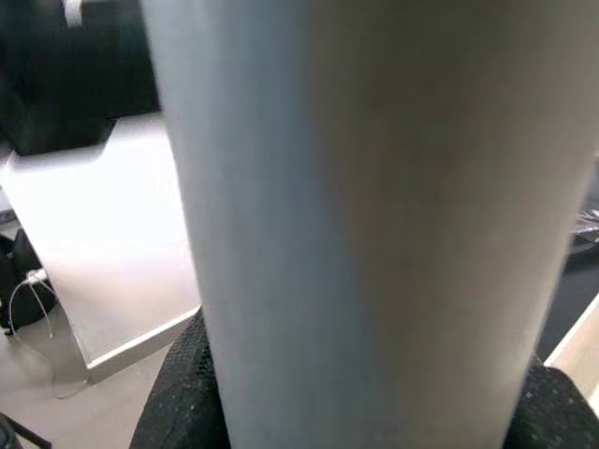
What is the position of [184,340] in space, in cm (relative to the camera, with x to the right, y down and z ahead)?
(-2.3, 2.3, 7.3)

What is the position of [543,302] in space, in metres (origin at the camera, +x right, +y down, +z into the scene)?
(0.037, 0.012, 0.057)

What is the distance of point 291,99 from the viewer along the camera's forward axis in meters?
0.04

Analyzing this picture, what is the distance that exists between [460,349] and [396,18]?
44 mm

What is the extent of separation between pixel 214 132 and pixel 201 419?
46mm

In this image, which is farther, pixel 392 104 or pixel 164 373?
pixel 164 373

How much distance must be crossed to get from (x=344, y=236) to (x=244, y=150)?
0.02 meters

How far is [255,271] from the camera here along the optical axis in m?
0.05

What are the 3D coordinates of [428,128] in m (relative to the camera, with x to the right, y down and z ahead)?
(0.014, -0.010, 0.040)

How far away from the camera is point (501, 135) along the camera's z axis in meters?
0.04

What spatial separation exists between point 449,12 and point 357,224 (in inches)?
0.96

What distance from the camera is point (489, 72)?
0.04m

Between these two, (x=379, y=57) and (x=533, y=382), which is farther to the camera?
(x=533, y=382)

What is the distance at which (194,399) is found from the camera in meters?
0.06

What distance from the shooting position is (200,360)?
6.8 centimetres

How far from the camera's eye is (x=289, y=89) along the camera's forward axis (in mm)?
41

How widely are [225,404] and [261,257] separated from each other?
0.03 m

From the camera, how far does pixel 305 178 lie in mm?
44

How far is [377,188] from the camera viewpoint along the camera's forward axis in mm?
43
